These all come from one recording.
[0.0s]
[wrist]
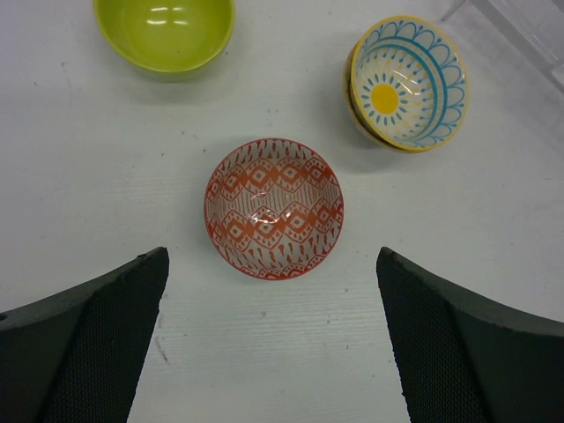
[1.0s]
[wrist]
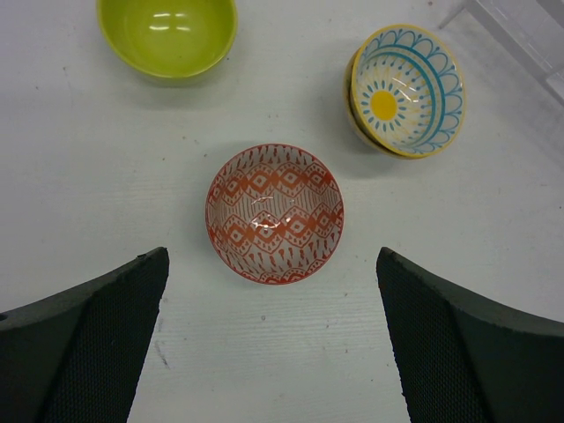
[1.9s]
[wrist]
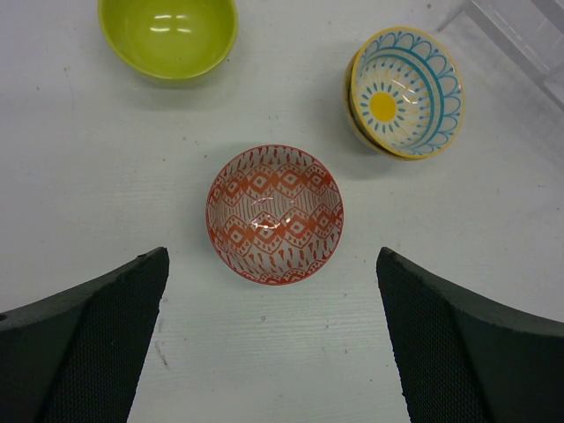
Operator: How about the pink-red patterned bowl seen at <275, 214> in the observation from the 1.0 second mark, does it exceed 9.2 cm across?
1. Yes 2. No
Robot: 1.
